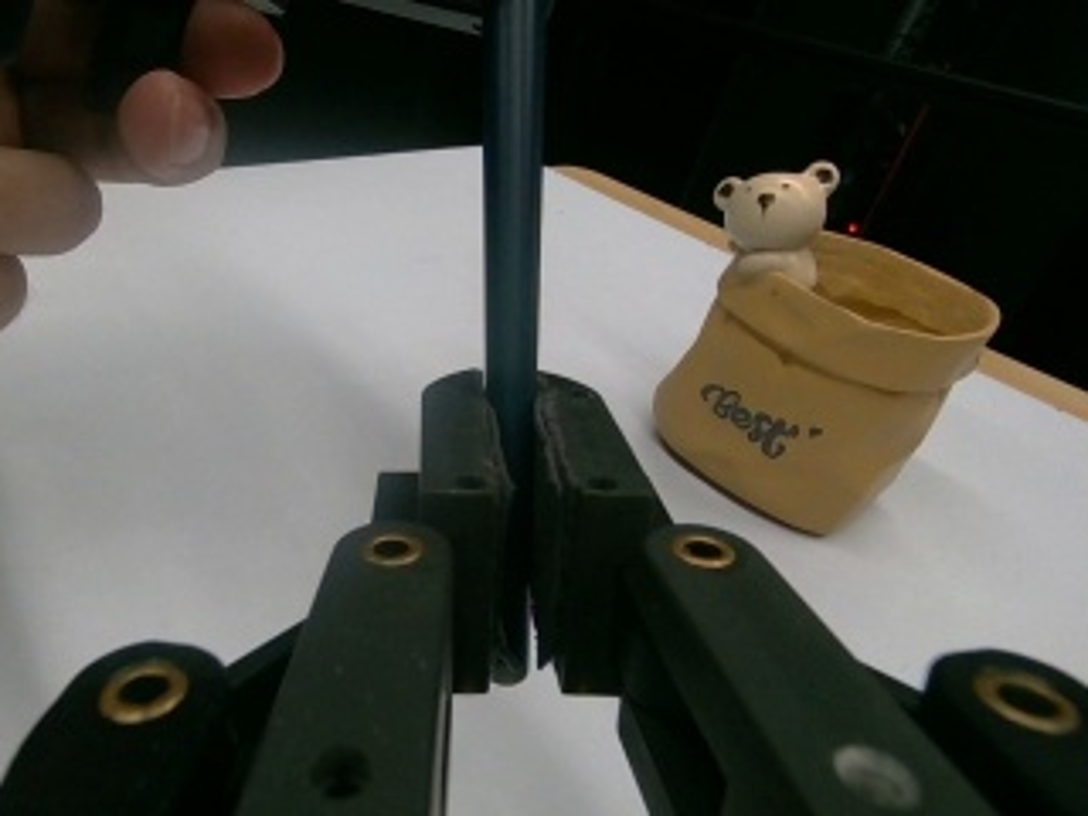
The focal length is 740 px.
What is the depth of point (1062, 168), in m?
1.333
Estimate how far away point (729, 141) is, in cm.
137.6
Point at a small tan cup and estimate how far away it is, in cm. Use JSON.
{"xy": [800, 399], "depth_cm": 22.2}
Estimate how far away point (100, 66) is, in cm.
12.7
